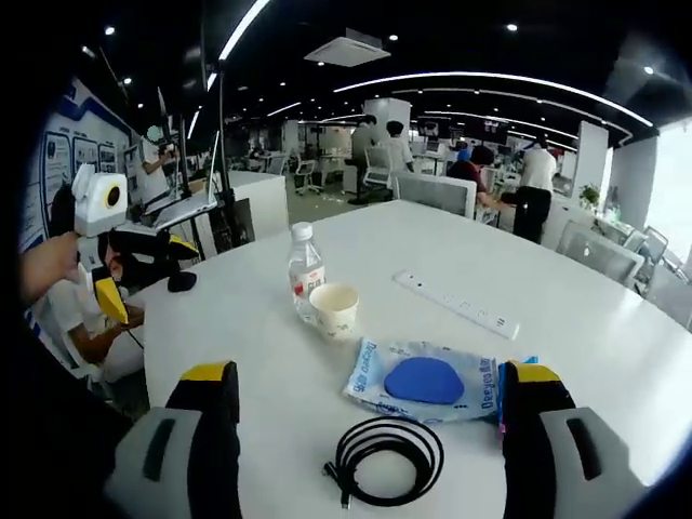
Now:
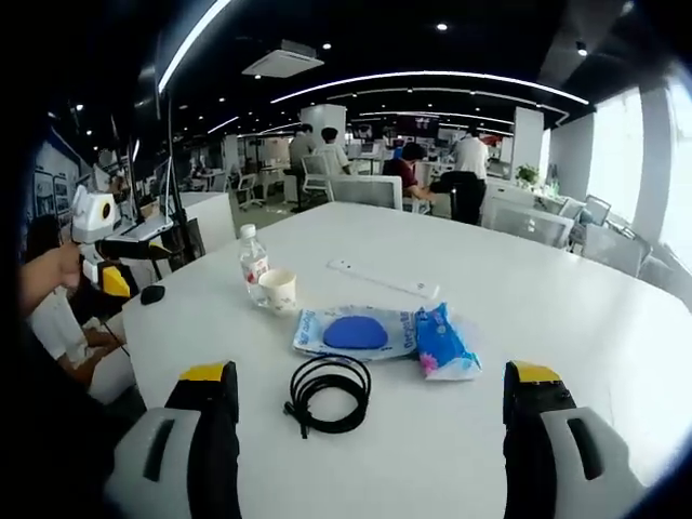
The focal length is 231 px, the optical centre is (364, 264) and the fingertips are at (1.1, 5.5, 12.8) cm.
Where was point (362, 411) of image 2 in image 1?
[422, 489]
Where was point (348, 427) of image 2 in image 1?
[401, 502]
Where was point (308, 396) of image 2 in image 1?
[357, 460]
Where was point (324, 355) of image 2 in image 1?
[386, 411]
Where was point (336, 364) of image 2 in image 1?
[400, 428]
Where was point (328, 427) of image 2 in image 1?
[376, 501]
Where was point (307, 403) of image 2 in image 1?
[354, 468]
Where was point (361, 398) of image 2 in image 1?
[423, 470]
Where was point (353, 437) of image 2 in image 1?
[404, 511]
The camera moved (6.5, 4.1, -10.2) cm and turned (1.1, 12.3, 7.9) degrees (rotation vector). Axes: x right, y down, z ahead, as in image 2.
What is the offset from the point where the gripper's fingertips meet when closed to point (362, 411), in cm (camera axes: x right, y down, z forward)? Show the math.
Match in image 1: (422, 489)
Lens distortion: too large to triangulate
Depth by eye ≈ 26.9 cm
Right of the camera ≈ -0.3 cm
Down from the camera ≈ 20.2 cm
Offset = (right, down, depth) - fingertips = (-0.3, 20.2, 26.9) - (1.1, 5.5, 12.8) = (-1.4, 14.7, 14.1) cm
Between the fingers? no
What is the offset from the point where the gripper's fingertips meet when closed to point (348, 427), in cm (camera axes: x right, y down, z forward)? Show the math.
Match in image 1: (401, 502)
Lens distortion: too large to triangulate
Depth by eye ≈ 25.2 cm
Right of the camera ≈ -2.2 cm
Down from the camera ≈ 21.9 cm
Offset = (right, down, depth) - fingertips = (-2.2, 21.9, 25.2) - (1.1, 5.5, 12.8) = (-3.3, 16.4, 12.4) cm
Between the fingers? no
